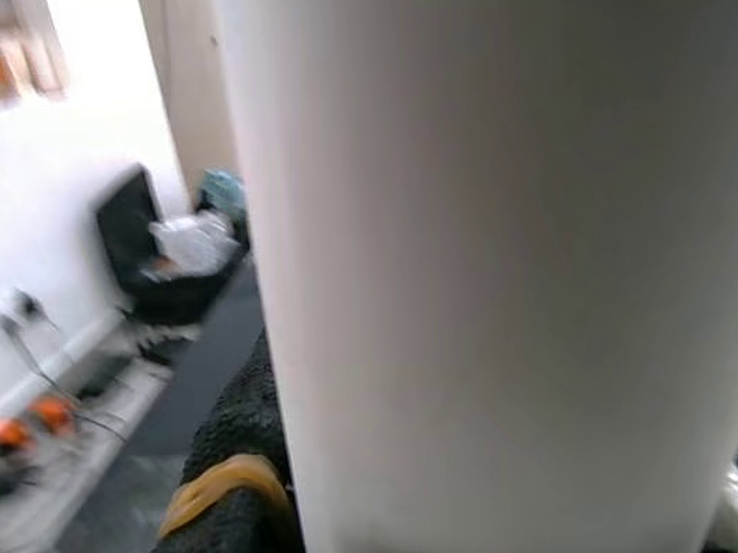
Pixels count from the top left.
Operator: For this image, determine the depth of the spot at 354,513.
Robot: 66mm
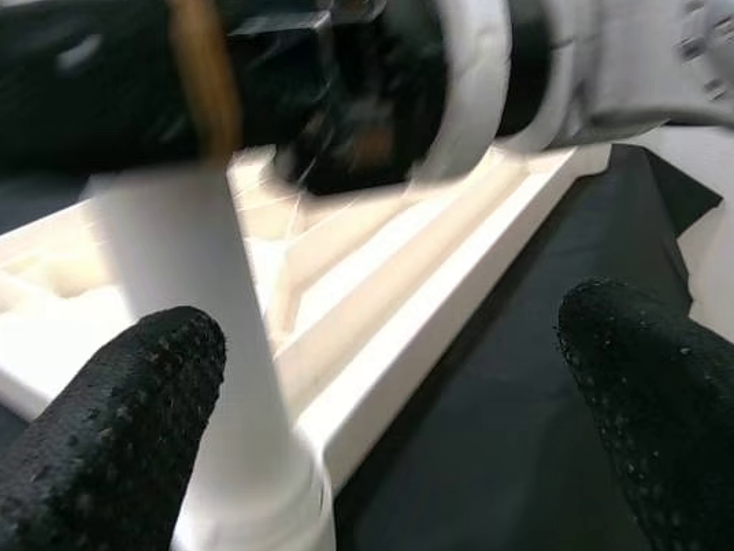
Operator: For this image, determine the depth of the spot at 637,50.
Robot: 147mm
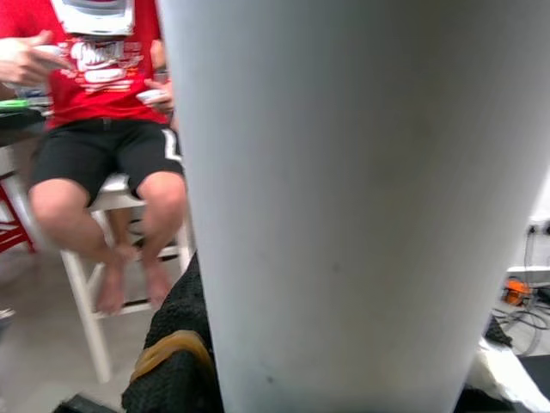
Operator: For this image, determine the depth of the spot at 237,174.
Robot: 52mm
